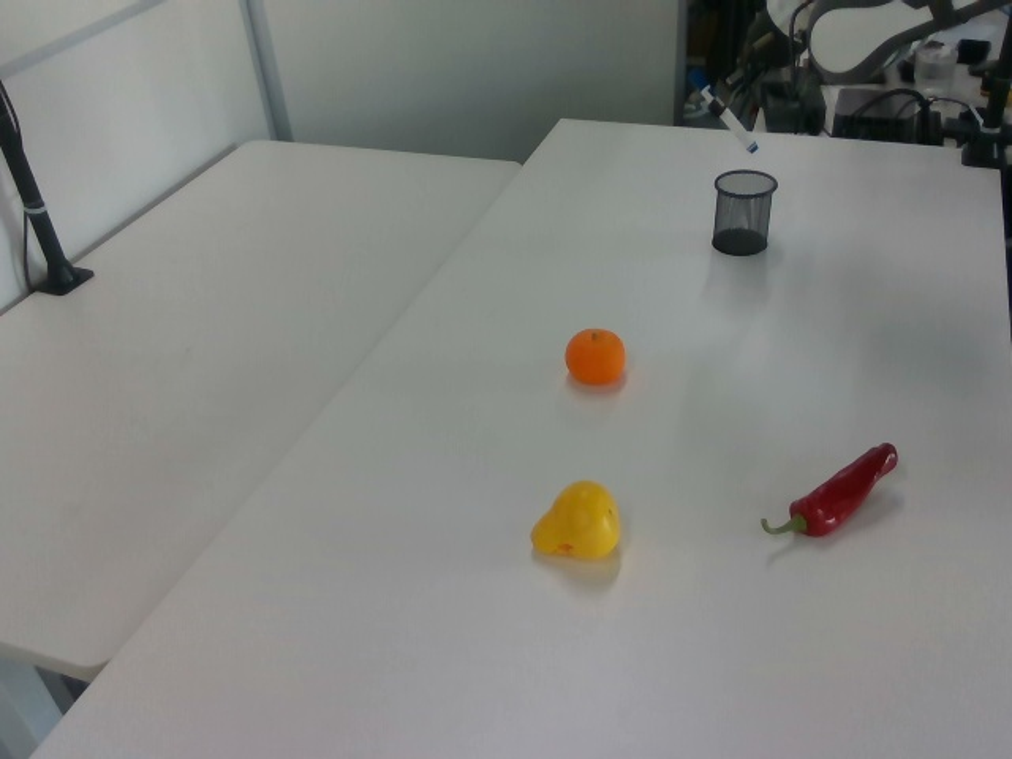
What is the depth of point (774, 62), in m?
1.224
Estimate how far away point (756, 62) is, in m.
1.233
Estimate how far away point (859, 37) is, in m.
1.020
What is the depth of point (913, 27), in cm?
98.7
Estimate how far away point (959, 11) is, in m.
0.954
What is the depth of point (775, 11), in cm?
117.2
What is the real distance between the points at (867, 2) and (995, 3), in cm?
12.5
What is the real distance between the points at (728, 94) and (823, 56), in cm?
21.9
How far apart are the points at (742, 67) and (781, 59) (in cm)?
5.3
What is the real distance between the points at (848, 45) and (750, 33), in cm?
22.2
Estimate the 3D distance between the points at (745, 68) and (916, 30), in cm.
28.8
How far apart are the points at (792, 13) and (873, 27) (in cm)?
16.6
